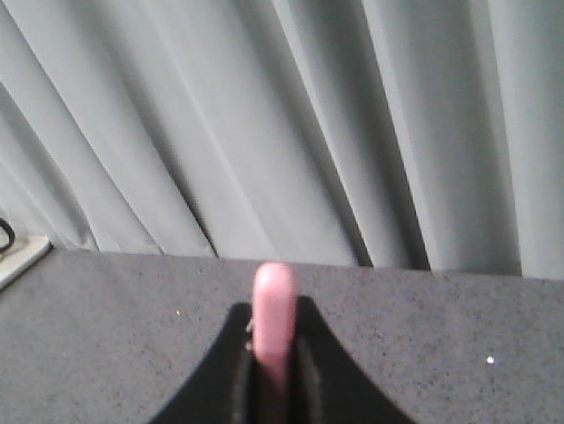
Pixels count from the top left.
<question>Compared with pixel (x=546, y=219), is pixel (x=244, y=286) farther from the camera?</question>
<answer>Yes</answer>
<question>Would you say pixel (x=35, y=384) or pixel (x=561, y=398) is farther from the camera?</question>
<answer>Pixel (x=35, y=384)</answer>
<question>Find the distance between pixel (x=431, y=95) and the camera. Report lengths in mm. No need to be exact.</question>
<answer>458 mm</answer>
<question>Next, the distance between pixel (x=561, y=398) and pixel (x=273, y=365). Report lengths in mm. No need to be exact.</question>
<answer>372 mm</answer>
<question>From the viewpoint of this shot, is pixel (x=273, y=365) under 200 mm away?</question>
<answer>Yes</answer>
